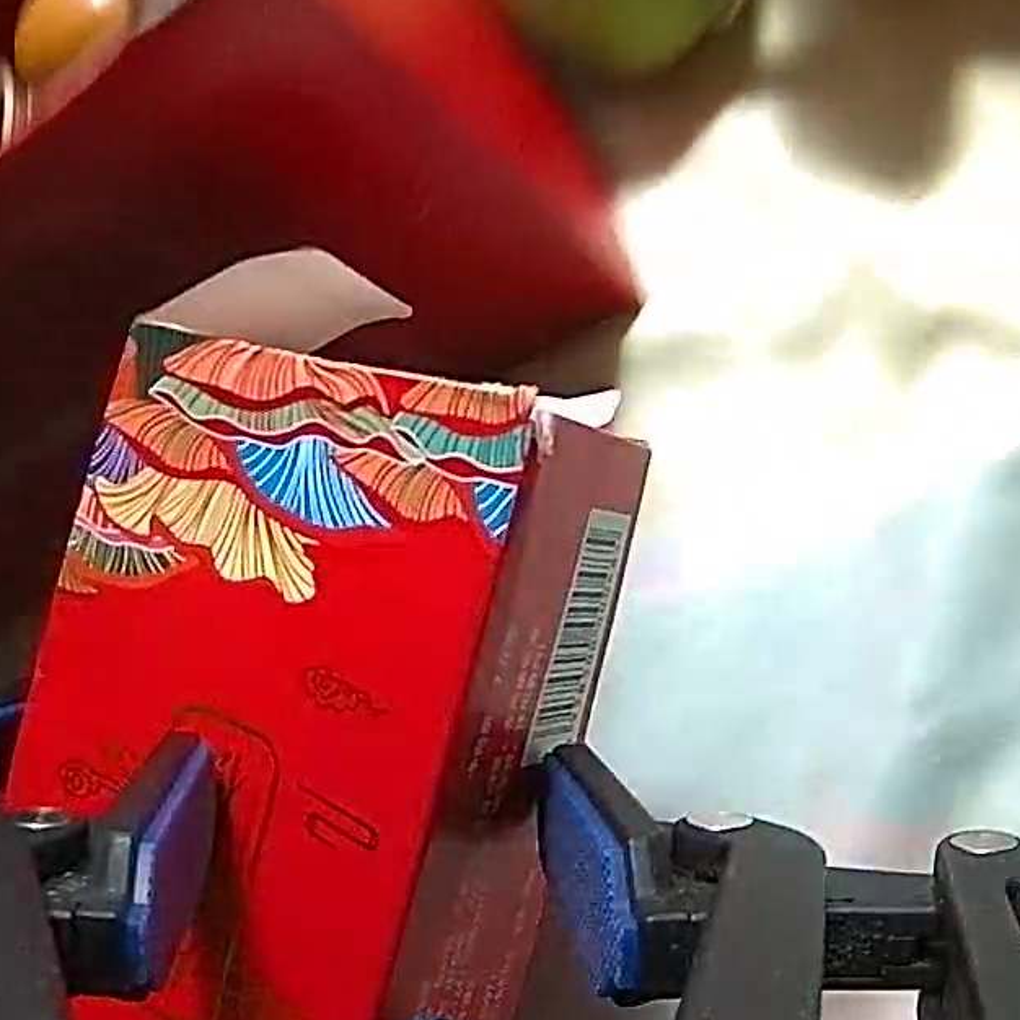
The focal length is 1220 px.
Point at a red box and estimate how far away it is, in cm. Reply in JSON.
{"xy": [347, 574], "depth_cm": 12.5}
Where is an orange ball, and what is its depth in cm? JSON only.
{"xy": [75, 8], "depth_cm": 32.8}
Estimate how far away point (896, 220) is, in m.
0.221
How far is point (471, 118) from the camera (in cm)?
21.4
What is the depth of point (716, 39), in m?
0.257
